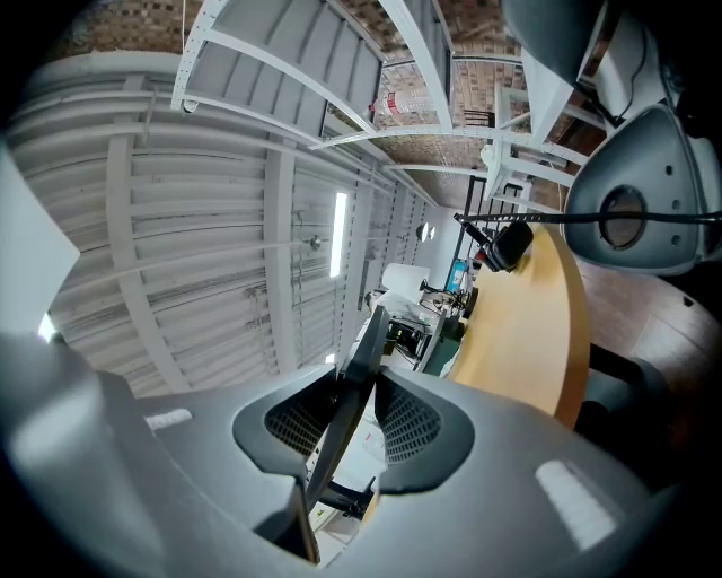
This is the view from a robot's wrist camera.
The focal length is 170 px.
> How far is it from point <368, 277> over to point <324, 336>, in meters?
1.845 meters.
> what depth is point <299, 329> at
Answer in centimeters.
320.4 centimeters.
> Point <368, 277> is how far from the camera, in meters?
4.304 meters.
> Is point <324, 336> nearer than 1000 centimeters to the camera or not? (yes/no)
Yes.
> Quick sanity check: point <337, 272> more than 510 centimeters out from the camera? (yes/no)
No.
